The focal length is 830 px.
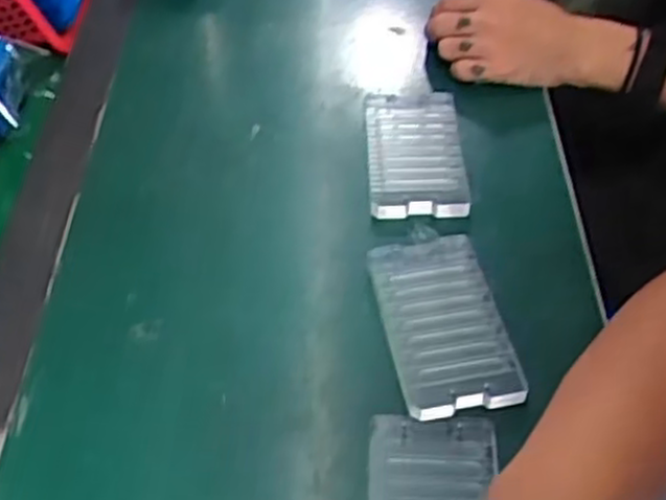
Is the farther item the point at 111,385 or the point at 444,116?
the point at 444,116

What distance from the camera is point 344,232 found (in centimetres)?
56.6

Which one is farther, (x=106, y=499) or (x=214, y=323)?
(x=214, y=323)

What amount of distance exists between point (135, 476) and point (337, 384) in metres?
0.12

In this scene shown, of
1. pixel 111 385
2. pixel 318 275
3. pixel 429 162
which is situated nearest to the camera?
pixel 111 385

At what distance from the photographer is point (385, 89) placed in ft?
2.25

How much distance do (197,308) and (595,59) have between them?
1.226 ft

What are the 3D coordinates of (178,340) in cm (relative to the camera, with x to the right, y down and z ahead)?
(-9.4, 5.5, 51.1)

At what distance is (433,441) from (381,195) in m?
0.19

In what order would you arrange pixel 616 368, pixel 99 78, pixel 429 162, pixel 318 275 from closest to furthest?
pixel 616 368 → pixel 318 275 → pixel 429 162 → pixel 99 78

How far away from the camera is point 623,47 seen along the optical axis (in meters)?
0.66

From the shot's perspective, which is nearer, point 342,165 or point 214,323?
point 214,323

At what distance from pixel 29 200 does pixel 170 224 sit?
0.318ft

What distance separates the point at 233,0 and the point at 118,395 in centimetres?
43.7

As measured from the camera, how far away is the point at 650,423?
375 millimetres

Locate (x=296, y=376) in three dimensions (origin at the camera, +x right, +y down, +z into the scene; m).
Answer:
(-0.022, 0.074, 0.493)

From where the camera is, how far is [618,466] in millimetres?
356

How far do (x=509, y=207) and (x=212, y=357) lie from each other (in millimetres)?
233

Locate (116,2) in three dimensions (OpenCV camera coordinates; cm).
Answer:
(-19.8, -22.6, 76.6)

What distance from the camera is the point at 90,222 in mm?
582

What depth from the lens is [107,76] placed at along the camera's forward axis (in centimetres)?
71.0

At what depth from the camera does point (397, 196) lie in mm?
574

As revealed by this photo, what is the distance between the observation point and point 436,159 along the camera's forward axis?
603 mm
